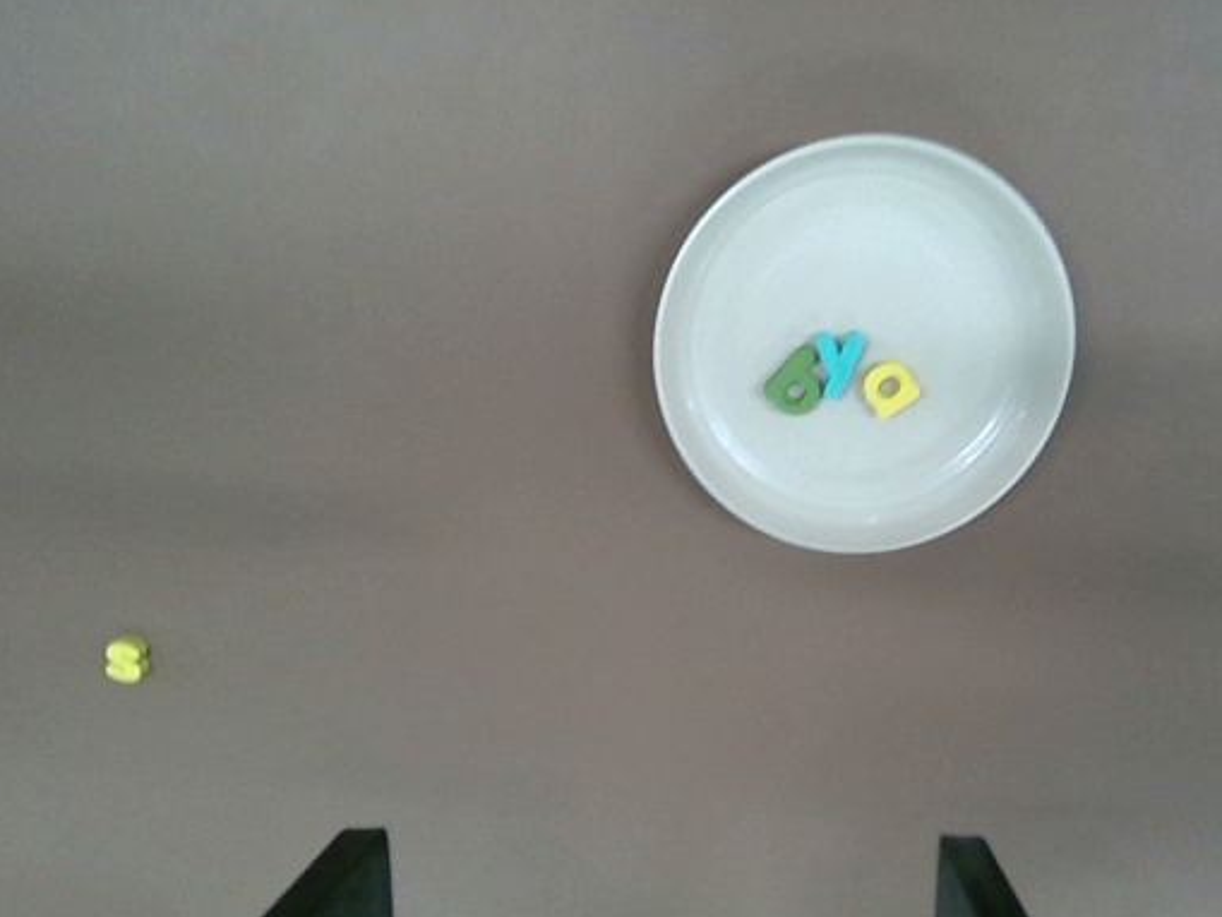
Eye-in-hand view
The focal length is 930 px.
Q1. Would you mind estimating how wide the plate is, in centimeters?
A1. 19.7 centimeters

